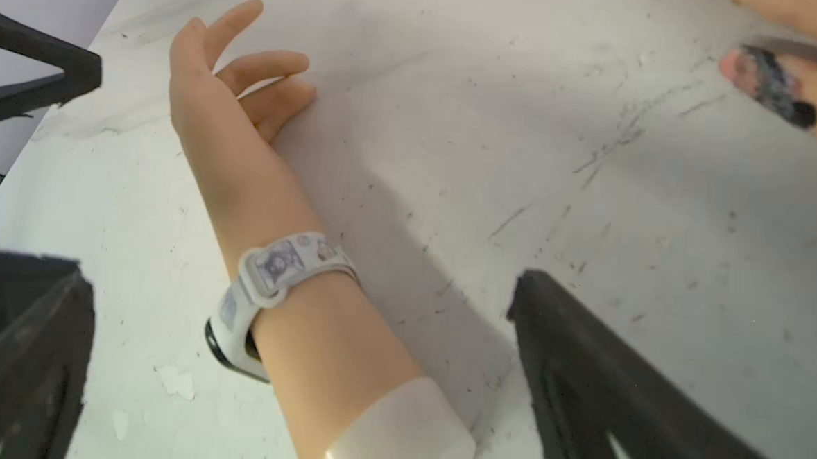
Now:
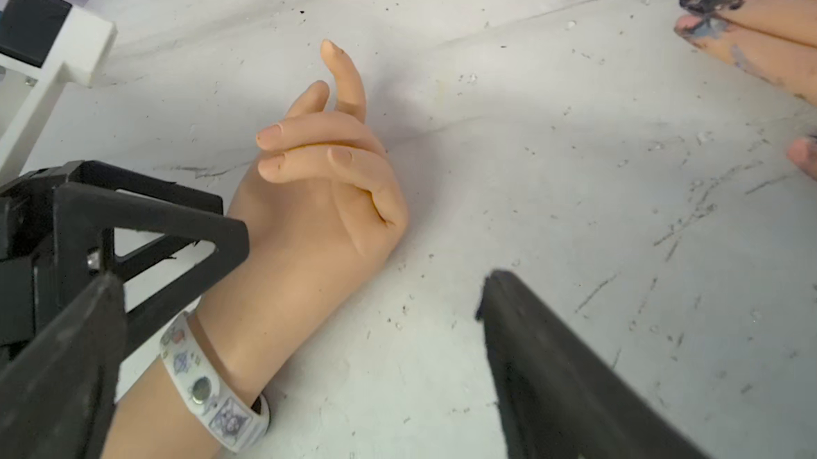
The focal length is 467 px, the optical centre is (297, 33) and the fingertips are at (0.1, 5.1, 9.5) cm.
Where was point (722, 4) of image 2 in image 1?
out of view
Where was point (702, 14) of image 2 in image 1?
out of view
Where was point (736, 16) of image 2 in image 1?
out of view
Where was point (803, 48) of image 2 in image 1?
out of view
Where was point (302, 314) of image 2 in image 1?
[236, 232]
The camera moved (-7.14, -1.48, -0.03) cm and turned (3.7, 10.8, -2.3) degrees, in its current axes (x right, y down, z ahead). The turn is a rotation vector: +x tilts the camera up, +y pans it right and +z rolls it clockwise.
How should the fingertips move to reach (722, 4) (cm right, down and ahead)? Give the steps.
Same point in image 1: out of view, so can't triangulate
Estimated depth ~ 19.2 cm
Right of the camera = (x - centre x) * depth / focal length = (722 - 297) * 19.2 / 467 = 17.5 cm
Down from the camera = (y - centre y) * depth / focal length = (4 - 33) * 19.2 / 467 = -1.2 cm
Offset = (right, down, depth) - fingertips = (17.5, -1.2, 19.2) - (0.1, 5.1, 9.5) = (17.4, -6.3, 9.7) cm
Is that point where the fingertips would close? no
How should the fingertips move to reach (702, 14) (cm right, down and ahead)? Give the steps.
Same point in image 1: out of view, so can't triangulate
Estimated depth ~ 19.7 cm
Right of the camera = (x - centre x) * depth / focal length = (702 - 297) * 19.7 / 467 = 17.1 cm
Down from the camera = (y - centre y) * depth / focal length = (14 - 33) * 19.7 / 467 = -0.8 cm
Offset = (right, down, depth) - fingertips = (17.1, -0.8, 19.7) - (0.1, 5.1, 9.5) = (17.0, -5.9, 10.2) cm
Is that point where the fingertips would close? no
